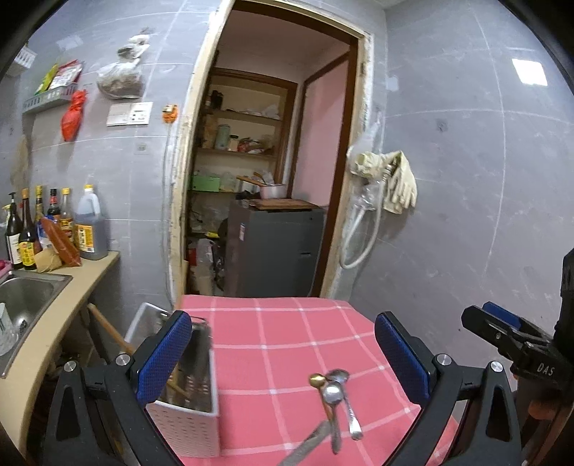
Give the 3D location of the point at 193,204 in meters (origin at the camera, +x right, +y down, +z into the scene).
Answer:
(-0.845, -0.424, 1.928)

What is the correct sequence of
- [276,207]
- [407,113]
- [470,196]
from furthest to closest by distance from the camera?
[276,207] → [407,113] → [470,196]

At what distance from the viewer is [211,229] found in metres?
2.010

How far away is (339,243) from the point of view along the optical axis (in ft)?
3.338

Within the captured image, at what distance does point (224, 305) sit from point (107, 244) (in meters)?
0.563

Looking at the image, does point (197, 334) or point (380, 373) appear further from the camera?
point (380, 373)

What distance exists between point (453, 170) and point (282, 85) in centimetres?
184.9

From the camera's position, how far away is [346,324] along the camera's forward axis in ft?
1.591

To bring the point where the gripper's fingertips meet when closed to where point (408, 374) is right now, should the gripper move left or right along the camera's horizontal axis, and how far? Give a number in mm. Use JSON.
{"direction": "right", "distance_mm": 50}

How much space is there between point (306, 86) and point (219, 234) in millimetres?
1617

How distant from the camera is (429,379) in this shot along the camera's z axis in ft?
0.185

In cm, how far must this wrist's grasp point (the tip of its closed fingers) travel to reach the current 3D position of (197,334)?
14.0

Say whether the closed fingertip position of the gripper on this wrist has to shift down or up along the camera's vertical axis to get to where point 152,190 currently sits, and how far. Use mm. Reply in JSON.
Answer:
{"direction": "up", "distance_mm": 240}

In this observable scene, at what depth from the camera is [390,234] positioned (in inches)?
34.21

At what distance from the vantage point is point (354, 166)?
33.96 inches

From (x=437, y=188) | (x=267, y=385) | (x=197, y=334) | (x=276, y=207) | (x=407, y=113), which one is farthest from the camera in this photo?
(x=276, y=207)

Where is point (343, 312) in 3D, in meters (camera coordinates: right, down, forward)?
(0.149, 0.157, 0.530)

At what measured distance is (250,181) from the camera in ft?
5.117

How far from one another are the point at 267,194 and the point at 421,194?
107.0cm

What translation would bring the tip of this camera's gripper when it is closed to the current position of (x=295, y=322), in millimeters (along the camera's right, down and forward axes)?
(26, 128, 344)

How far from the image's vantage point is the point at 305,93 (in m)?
1.701

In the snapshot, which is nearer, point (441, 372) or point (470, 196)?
point (441, 372)

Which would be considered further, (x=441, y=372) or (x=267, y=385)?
(x=267, y=385)

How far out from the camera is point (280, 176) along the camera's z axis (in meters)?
2.015

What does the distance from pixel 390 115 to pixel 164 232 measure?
109.4 cm

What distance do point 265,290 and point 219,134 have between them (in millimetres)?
1463

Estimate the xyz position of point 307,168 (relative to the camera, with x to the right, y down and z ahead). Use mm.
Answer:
(192, -650, 1686)
